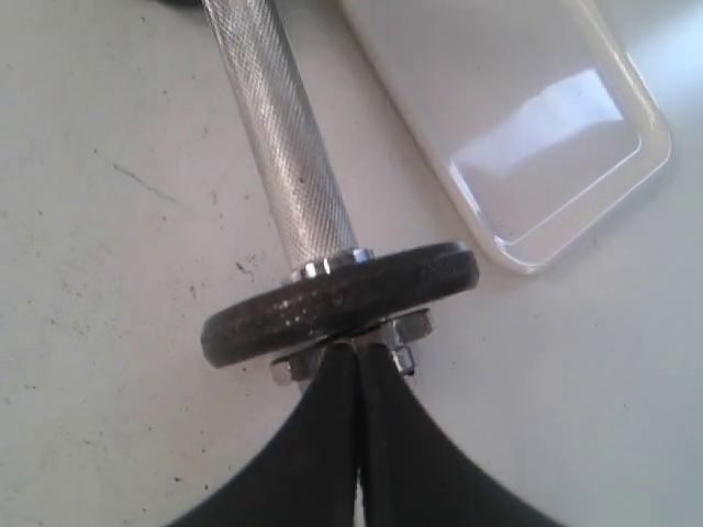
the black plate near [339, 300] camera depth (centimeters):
11.8
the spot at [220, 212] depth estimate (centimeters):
21.3
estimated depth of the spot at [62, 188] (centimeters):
19.2
